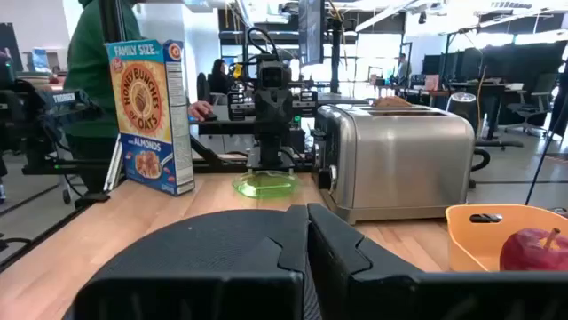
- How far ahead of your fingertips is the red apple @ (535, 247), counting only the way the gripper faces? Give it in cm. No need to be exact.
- Something like 16 cm.
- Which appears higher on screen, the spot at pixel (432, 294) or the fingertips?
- The fingertips are higher in the shot.
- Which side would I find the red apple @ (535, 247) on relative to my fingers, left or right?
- My answer: right.
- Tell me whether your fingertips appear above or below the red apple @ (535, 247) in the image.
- In the image, the fingertips are above the red apple @ (535, 247).
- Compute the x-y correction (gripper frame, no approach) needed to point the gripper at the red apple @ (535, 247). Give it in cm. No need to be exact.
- The gripper should go 26 cm right and 13 cm down.
